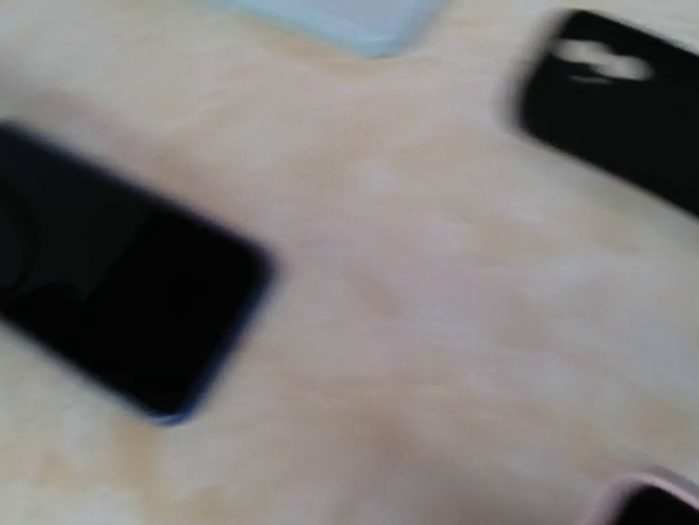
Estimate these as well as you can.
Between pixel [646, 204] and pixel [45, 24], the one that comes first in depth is pixel [646, 204].
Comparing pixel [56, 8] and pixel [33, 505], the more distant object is pixel [56, 8].
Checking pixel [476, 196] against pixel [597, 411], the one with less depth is pixel [597, 411].
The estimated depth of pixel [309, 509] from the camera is 19.8 cm.
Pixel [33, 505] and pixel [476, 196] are 18.8 cm apart.
